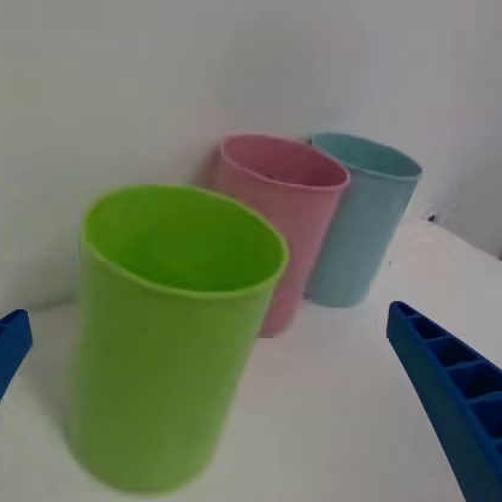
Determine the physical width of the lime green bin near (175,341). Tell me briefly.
0.137 m
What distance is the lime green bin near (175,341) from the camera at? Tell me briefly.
Looks like 0.325 m.
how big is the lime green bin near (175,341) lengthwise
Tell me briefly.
Approximately 0.270 m.
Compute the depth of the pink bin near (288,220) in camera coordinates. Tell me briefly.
Somewhere near 0.539 m.
